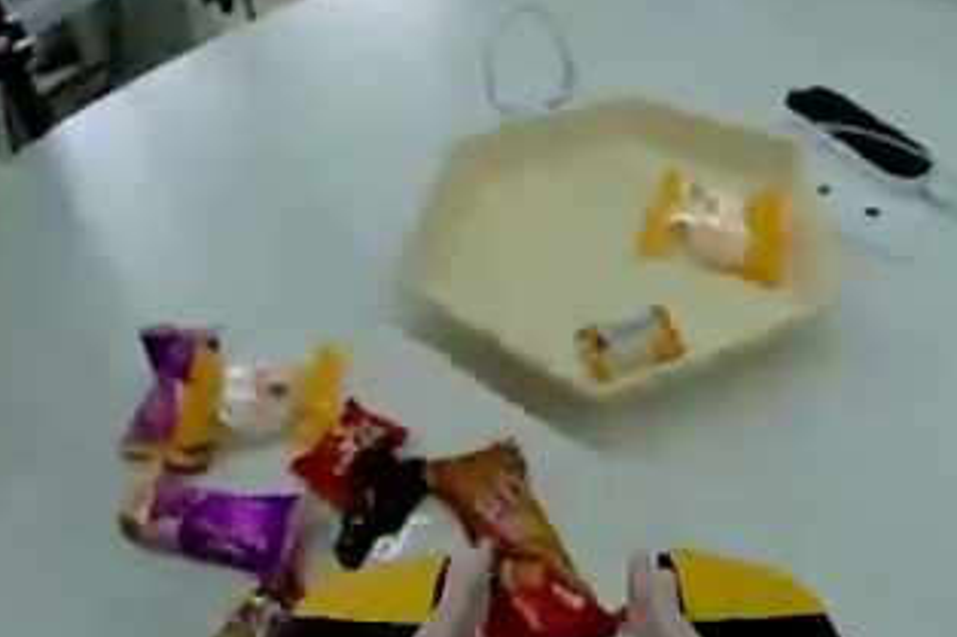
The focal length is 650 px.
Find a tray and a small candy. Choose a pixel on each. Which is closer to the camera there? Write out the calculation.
Tray: at (525, 239), depth ≈ 33.4 cm
Small candy: at (626, 345), depth ≈ 26.4 cm
Depths: 26.4 < 33.4
Closer to the camera: small candy
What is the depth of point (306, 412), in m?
0.252
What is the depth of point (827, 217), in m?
0.340
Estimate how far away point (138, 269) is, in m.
0.343
